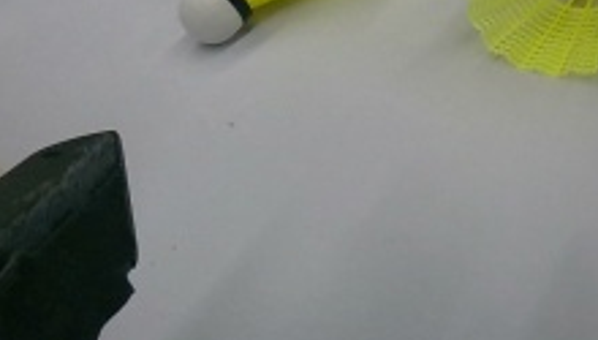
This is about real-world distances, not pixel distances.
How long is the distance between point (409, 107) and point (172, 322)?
10.3 cm

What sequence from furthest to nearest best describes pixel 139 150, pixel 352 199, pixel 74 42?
pixel 74 42
pixel 139 150
pixel 352 199

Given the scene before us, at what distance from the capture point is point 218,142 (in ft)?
0.696

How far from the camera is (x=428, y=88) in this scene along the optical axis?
0.206 m

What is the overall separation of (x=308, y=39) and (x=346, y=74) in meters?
0.032

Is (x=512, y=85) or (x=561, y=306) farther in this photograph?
(x=512, y=85)

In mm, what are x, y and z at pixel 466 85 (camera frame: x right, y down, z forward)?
(59, -29, 202)

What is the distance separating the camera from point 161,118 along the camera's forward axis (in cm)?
23.1

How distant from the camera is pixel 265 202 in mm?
186

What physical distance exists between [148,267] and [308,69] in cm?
9.9

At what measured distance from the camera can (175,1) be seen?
0.975 feet

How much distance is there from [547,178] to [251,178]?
0.303 feet

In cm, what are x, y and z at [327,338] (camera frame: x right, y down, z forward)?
(0.7, 4.2, 14.8)

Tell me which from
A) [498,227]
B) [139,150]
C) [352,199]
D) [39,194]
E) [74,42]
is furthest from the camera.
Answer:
[74,42]

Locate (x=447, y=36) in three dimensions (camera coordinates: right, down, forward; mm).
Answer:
(57, -51, 224)

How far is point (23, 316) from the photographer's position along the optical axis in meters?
0.073

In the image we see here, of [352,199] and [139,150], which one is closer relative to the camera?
[352,199]

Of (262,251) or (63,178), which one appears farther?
(262,251)

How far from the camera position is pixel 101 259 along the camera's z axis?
90mm

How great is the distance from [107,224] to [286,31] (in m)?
0.177

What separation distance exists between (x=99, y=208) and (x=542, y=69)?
0.161m

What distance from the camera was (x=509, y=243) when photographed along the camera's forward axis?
0.504 ft

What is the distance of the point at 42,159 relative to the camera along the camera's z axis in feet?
0.301
